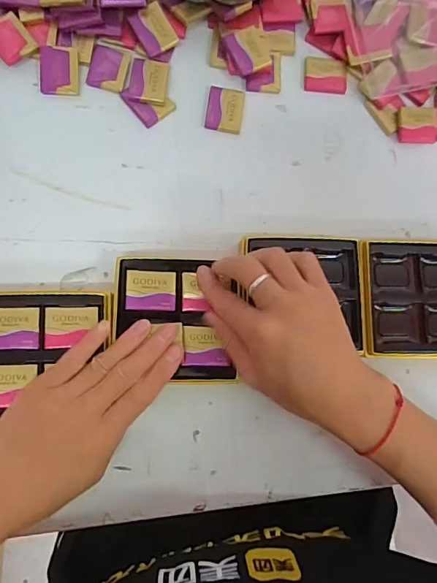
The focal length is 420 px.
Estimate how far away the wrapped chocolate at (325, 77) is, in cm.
39.0
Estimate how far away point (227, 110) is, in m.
0.37
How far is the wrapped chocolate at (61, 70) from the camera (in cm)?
36.0
